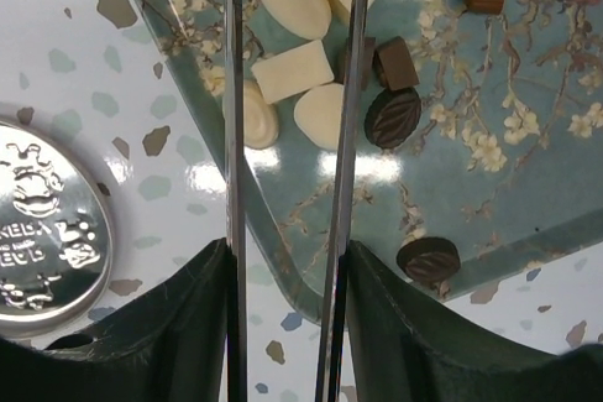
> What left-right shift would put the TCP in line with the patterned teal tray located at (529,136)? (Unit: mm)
134 millimeters right
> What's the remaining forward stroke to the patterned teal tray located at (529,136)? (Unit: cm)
11.6 centimeters
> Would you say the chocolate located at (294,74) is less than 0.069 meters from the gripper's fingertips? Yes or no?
no
